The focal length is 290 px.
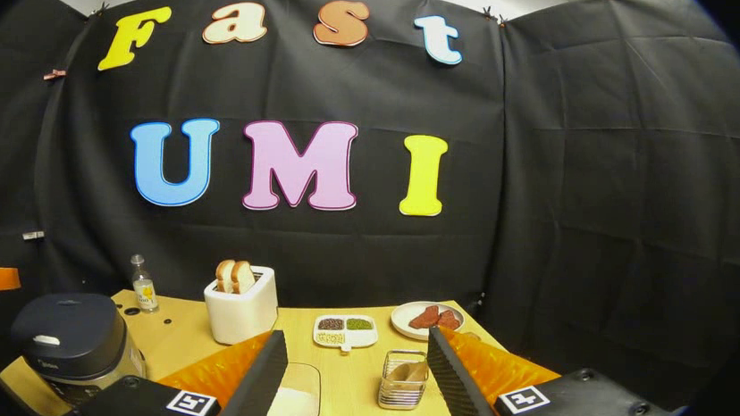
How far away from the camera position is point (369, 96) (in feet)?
2.992

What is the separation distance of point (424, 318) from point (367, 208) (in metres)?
0.430

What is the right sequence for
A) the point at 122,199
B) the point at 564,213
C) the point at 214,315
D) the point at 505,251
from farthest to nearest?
the point at 505,251, the point at 564,213, the point at 122,199, the point at 214,315

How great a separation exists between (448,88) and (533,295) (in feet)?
3.107

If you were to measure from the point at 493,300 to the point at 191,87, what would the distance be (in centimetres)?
142.9

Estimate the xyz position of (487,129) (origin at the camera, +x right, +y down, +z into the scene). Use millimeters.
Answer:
(487, -362, 1073)

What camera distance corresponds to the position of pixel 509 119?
1.104 m

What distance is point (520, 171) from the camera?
103.8 cm

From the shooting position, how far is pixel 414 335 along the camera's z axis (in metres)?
0.628

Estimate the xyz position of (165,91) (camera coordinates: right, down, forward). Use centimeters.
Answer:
(-66.3, -43.6, 68.6)

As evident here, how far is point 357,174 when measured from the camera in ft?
3.004

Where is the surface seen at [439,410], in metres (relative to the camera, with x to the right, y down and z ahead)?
(0.125, 0.394, 0.365)

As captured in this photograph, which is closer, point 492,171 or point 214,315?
point 214,315

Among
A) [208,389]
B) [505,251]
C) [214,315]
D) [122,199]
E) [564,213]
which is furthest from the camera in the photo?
[505,251]

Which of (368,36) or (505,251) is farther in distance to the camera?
(505,251)

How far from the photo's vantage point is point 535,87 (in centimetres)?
97.9

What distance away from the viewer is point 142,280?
568 mm

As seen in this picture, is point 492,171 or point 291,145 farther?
point 492,171

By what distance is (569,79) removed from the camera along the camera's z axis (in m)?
0.821

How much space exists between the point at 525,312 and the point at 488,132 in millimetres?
817

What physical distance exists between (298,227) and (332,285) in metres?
0.250

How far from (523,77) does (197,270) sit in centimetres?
156.1

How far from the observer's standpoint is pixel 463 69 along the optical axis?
40.96 inches
